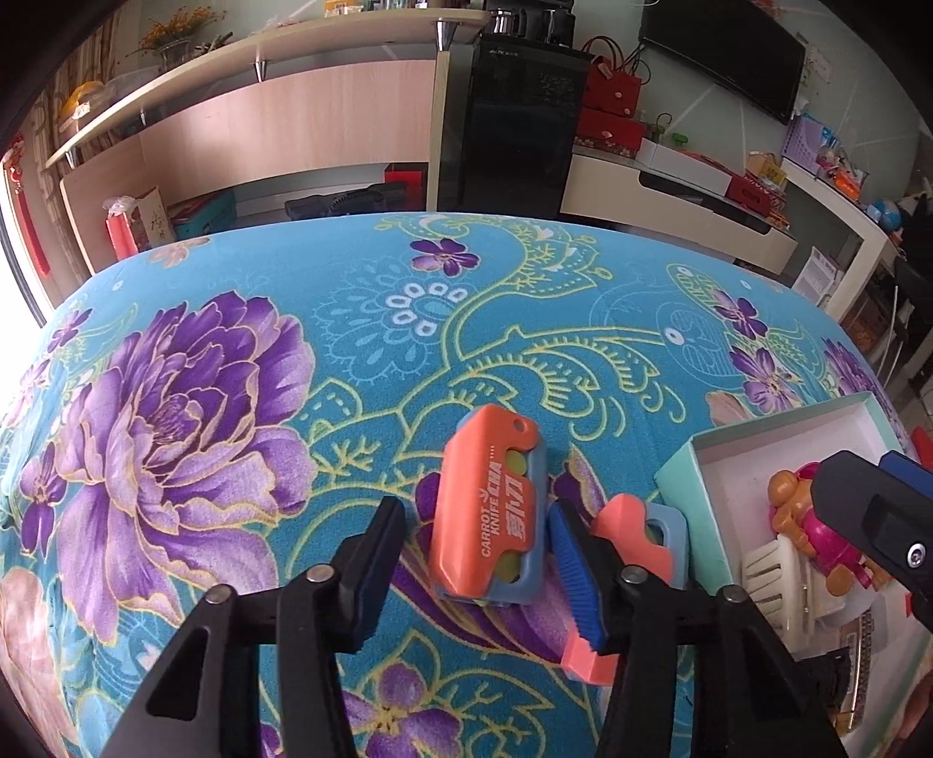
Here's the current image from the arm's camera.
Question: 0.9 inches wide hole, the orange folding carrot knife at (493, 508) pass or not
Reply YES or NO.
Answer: NO

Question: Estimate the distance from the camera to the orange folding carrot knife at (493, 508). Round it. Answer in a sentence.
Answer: The orange folding carrot knife at (493, 508) has a depth from the camera of 4 inches.

